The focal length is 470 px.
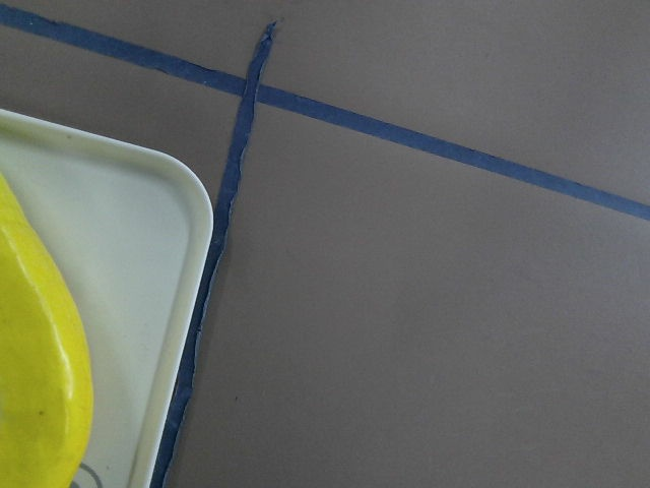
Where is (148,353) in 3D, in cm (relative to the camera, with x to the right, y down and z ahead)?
(-9.0, 5.4, 24.0)

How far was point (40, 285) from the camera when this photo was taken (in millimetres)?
207

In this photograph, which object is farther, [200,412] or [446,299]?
[446,299]

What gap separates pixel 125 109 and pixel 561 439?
33.0cm

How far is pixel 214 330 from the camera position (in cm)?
25.2

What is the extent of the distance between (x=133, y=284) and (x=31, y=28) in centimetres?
13.5

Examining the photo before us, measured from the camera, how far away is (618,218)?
12.65 inches

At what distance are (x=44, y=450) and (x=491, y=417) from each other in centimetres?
24.5

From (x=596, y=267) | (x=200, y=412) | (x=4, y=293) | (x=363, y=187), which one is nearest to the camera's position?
(x=4, y=293)

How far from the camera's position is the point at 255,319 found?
25.7 centimetres

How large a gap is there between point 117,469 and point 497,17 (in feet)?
1.110

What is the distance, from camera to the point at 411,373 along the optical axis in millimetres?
282

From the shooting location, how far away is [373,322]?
27.5 cm

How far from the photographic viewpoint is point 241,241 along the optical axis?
0.256m

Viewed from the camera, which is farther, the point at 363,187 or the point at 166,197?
the point at 363,187

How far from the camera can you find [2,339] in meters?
0.204

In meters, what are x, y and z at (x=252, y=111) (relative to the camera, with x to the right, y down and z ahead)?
(-0.040, -0.074, 0.258)

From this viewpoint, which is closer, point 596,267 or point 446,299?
point 446,299

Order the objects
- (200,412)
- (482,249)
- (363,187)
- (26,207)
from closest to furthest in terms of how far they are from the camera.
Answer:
(26,207), (200,412), (363,187), (482,249)

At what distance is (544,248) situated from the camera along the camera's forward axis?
306 millimetres

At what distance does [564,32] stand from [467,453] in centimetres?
27.9

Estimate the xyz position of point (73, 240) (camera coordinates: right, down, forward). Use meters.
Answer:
(-0.124, -0.003, 0.233)

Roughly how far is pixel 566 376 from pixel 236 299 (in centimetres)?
22.1
